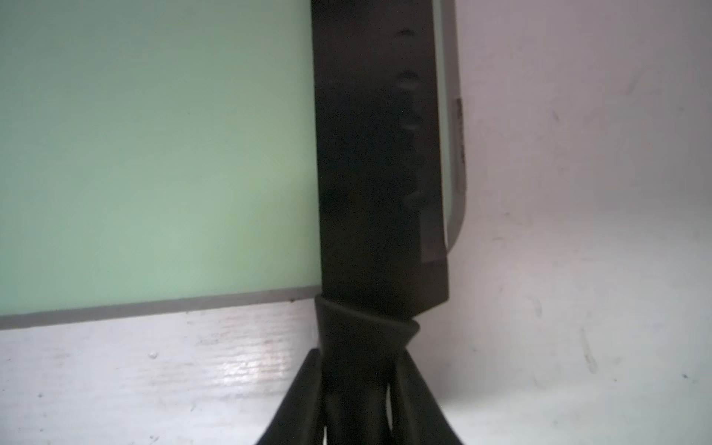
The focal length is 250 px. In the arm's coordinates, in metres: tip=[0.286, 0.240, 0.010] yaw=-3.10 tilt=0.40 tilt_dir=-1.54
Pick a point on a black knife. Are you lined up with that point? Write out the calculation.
Black knife: at (377, 154)
Going straight down, the gripper lands at: (356, 364)
Offset right in the image: about 0.006 m
Offset up in the image: about 0.072 m
Image right, in the arm's axes = (cos(yaw), sin(yaw)) = (cos(-3.10), sin(-3.10)) = (-0.999, -0.042)
Image up, in the arm's axes = (-sin(yaw), cos(yaw)) = (0.042, -0.999)
Move = offset right * image right + offset up * image up = 0.006 * (-0.999, -0.042) + 0.072 * (0.042, -0.999) = (-0.003, -0.072) m
Target = tip + move = (0.286, 0.240) + (-0.003, -0.072) = (0.283, 0.168) m
Length of the move = sqrt((-0.003)^2 + (-0.072)^2) = 0.072 m
Lined up (within 0.02 m)? 0.072 >= 0.02, so no
